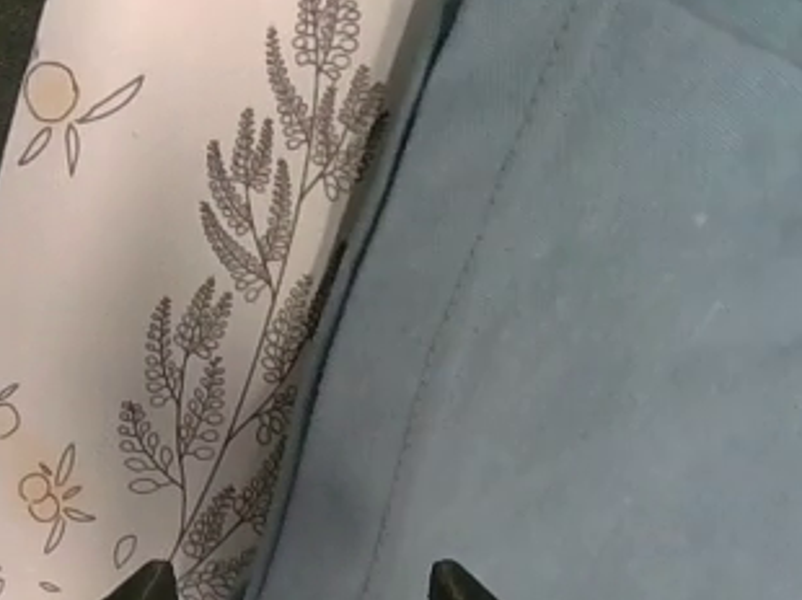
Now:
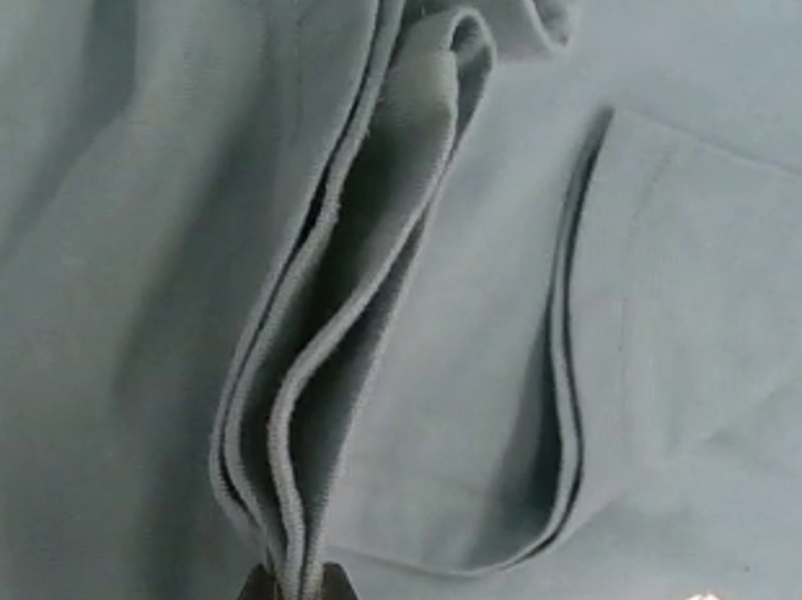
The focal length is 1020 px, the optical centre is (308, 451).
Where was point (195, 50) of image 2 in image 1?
out of view
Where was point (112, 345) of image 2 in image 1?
out of view
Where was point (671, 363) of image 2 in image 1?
out of view
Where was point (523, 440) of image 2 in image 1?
out of view
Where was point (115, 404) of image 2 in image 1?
out of view
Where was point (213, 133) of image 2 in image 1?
out of view
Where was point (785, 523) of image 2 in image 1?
out of view
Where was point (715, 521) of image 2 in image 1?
out of view
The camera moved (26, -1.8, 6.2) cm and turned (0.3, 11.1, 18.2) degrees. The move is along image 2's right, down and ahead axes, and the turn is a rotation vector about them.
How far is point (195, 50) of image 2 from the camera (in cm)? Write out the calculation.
Match in image 1: out of view, so can't triangulate
Depth by eye: about 17.1 cm
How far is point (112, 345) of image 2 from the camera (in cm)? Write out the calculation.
Match in image 1: out of view, so can't triangulate
Depth by eye: about 19.1 cm
